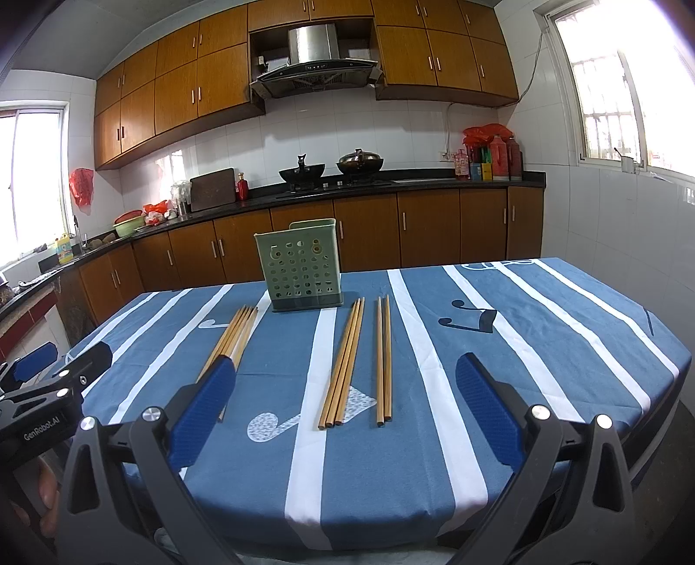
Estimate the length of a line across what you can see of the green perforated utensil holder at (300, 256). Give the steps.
Physical size ≈ 12.8 cm
Edge pixels: (263, 269), (338, 262)
Apparent size = √((338 − 263)² + (269 − 262)²) = 75 px
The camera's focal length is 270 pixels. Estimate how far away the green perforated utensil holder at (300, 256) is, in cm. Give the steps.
Depth = focal length × physical size / apparent size = 270 × 12.8 / 75 = 46.1 cm
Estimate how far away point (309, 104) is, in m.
1.74
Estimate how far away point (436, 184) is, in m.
1.48
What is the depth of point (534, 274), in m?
0.50
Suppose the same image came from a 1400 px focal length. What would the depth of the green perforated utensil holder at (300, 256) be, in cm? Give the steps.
Depth = focal length × physical size / apparent size = 1400 × 12.8 / 75 = 238.9 cm
